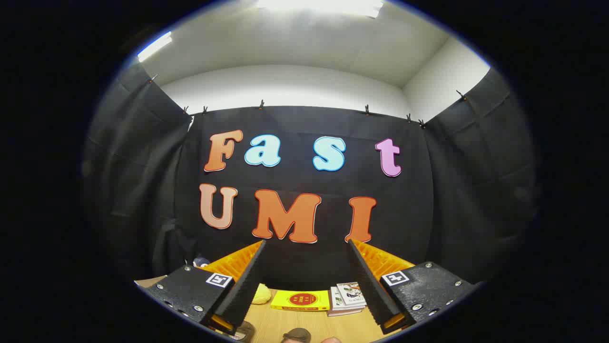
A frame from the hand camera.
Q1. how far apart pixel x=294, y=270 and pixel x=282, y=159
A. 21 centimetres
B. 142 centimetres
C. 75 centimetres
D. 39 centimetres
A1. C

Q2. Calculate the distance from pixel x=214, y=83 to pixel x=409, y=181.
A. 1440 centimetres
B. 246 centimetres
C. 443 centimetres
D. 799 centimetres
A2. B

Q3. nearer the camera? pixel x=254, y=205 or pixel x=188, y=148
A. pixel x=188, y=148
B. pixel x=254, y=205
A3. B

